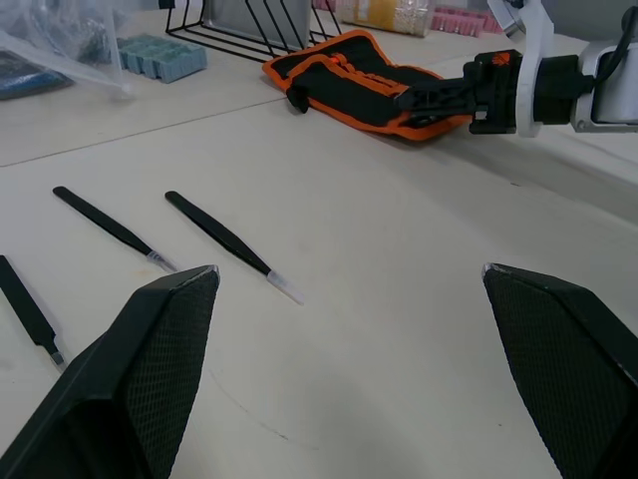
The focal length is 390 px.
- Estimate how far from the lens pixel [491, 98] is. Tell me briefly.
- Looks like 290 millimeters.
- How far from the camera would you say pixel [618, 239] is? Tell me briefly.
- Around 256 millimeters.
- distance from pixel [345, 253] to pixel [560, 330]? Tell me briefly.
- 161 millimeters
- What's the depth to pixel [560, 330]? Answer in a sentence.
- Pixel [560, 330] sits about 71 millimeters away.
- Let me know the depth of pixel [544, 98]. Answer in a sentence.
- It's 268 millimeters away.
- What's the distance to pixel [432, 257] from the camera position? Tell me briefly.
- Roughly 230 millimeters from the viewpoint.
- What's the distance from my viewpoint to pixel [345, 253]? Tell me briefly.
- Looks like 228 millimeters.
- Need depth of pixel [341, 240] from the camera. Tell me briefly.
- Roughly 236 millimeters from the viewpoint.
